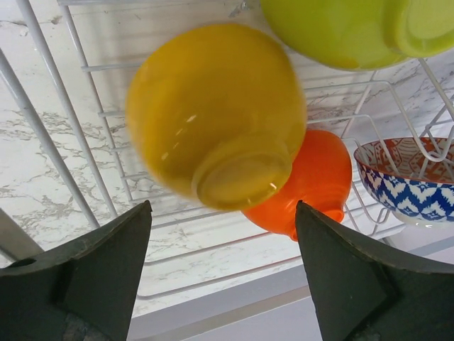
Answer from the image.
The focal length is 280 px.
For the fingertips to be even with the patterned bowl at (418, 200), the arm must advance 0.029 metres.
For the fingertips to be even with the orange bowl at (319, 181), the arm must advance 0.049 metres.
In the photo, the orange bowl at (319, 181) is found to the right of the gripper.
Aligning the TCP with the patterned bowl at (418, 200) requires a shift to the right.
